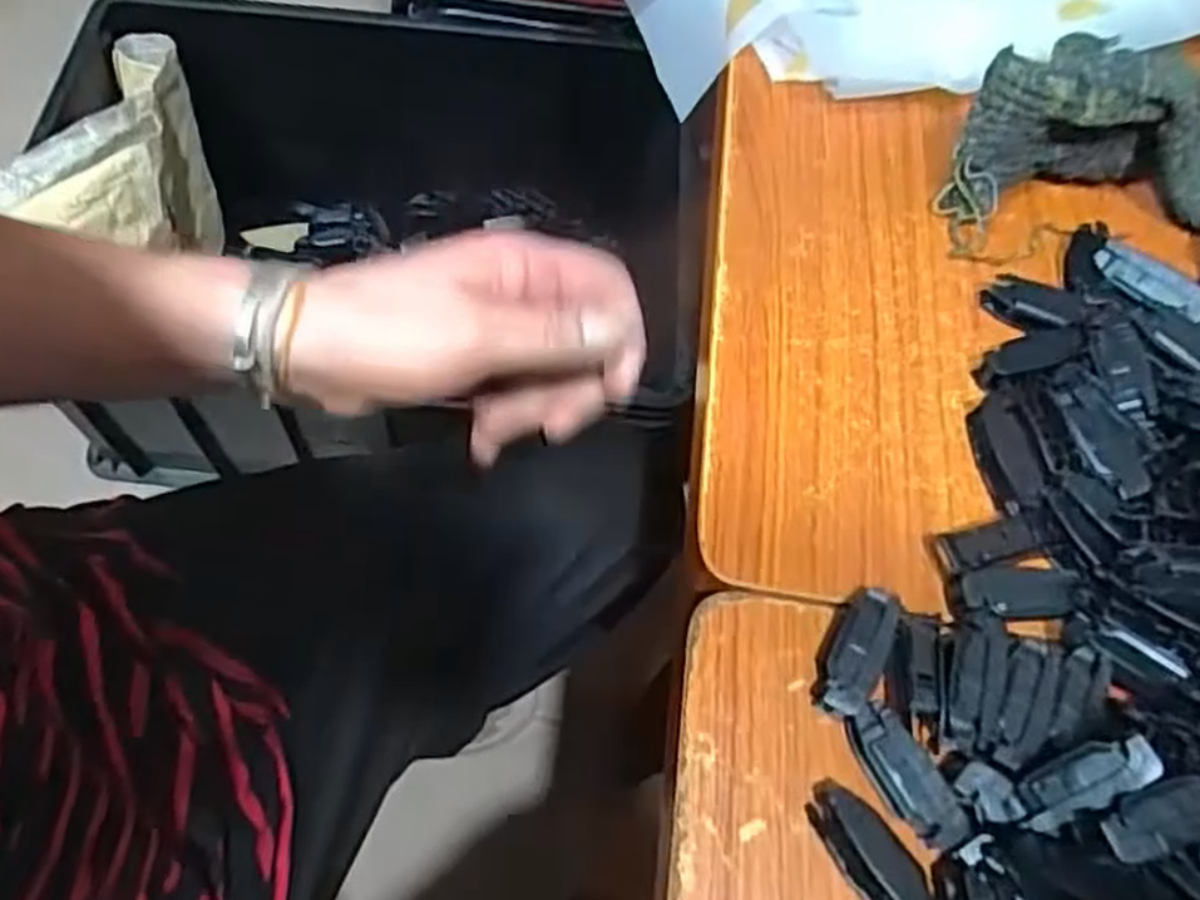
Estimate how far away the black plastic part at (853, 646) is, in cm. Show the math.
Endpoints: (875, 589), (837, 717)
True span ≈ 4.9 cm
Apparent span = sqrt((875 - 837)^2 + (717 - 589)^2) = 134 px
Focal length ≈ 920 px
Depth = focal length * true span / apparent span = 920 * 4.9 / 134 = 33.6 cm
